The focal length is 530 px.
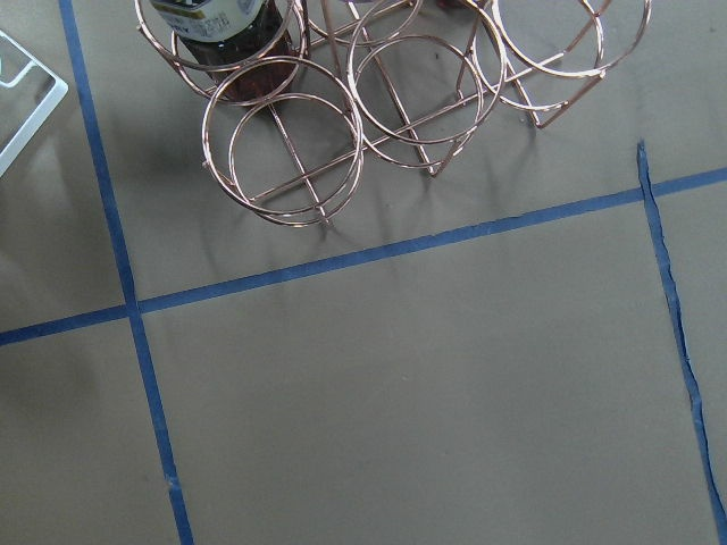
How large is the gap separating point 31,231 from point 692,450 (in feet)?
1.734

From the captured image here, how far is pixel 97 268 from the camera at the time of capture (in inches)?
15.70

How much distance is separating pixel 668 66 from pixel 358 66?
237 mm

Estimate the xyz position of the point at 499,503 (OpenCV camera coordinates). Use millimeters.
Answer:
(102, 172, 399)

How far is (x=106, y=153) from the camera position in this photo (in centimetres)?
39.9

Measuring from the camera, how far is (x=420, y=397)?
40.0 centimetres

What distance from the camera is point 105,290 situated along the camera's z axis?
15.70 inches

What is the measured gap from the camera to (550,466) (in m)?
0.400

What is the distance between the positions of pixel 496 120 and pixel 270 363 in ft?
0.825

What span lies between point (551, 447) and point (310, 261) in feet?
0.756

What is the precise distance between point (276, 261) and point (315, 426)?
0.128 meters

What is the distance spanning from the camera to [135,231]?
0.399 meters

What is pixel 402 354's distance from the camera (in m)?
0.400

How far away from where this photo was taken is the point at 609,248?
15.78 inches

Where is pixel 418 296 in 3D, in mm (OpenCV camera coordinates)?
(41, 16, 400)

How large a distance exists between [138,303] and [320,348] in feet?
0.466

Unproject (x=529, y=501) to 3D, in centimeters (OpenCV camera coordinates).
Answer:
(12.5, 17.1, 39.9)

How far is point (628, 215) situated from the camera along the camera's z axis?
1.315 ft
